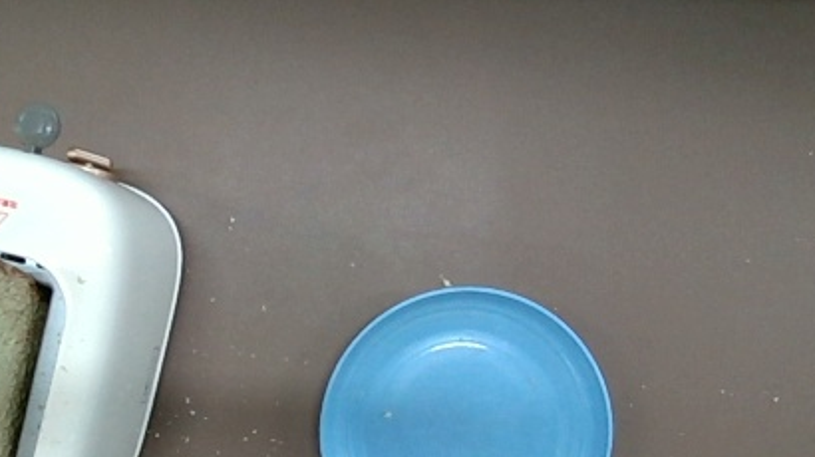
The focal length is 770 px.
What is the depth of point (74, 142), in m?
0.530
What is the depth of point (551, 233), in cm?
53.9
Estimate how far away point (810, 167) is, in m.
0.538
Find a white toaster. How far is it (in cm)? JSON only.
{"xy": [96, 243], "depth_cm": 37.7}
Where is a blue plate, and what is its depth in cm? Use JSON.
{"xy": [468, 408], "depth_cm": 53.9}
